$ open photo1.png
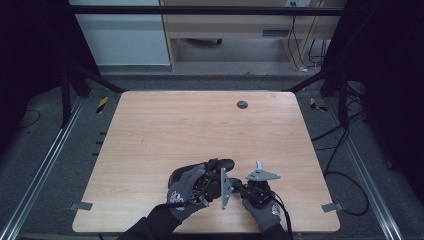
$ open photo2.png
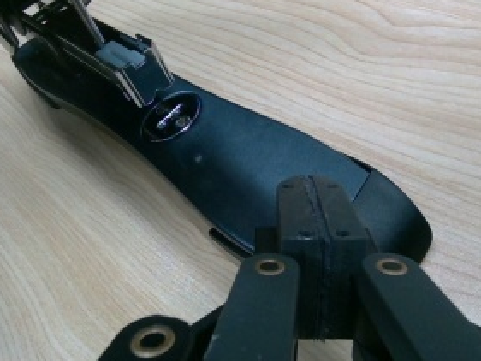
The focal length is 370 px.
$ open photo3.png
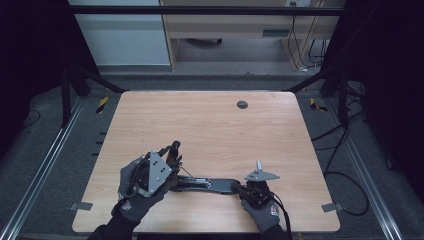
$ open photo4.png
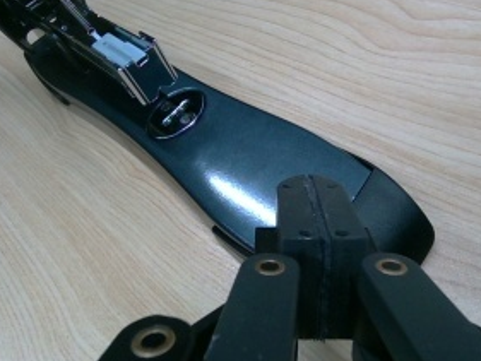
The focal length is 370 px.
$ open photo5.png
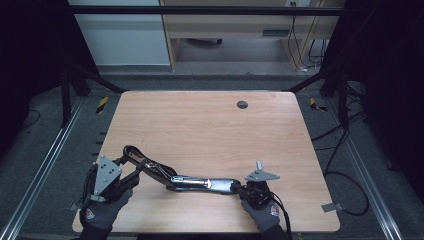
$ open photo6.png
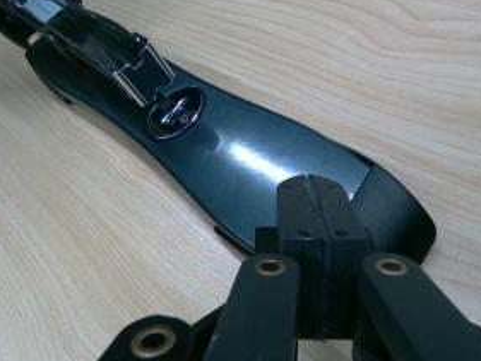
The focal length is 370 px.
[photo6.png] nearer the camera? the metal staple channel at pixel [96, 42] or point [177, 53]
The metal staple channel at pixel [96, 42].

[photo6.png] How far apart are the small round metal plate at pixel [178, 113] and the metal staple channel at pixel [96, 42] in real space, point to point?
About 4.4 centimeters.

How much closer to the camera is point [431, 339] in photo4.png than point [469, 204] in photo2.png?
6.7 centimeters.

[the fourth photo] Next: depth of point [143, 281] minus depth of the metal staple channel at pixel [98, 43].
About -2.2 centimeters.

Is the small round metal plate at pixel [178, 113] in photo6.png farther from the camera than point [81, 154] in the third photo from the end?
No.

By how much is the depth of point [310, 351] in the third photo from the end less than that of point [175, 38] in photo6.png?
12.8 centimeters.

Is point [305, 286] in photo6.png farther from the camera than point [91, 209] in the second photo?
No.

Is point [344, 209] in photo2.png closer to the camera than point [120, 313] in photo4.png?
Yes.

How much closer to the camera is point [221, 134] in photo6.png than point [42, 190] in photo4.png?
3.6 centimeters.

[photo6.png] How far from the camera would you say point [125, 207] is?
About 16.4 centimeters.

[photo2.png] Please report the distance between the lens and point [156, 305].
About 13.0 centimeters.

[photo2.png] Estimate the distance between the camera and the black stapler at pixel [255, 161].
About 13.2 centimeters.

